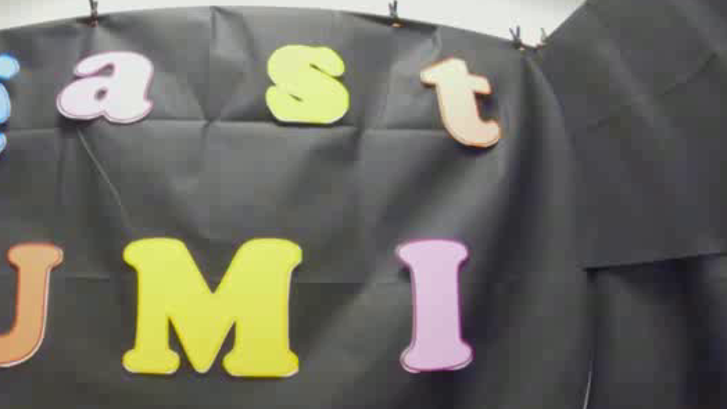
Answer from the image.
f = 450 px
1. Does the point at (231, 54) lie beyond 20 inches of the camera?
yes
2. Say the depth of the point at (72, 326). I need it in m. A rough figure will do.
Roughly 0.71 metres from the viewpoint.
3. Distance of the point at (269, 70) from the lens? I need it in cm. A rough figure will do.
101 centimetres from the camera.
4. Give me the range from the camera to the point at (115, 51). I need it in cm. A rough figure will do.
Around 95 centimetres.
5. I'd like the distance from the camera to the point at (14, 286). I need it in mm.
Looks like 696 millimetres.
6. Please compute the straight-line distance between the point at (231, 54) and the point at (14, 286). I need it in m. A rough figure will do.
Estimated: 0.79 metres.
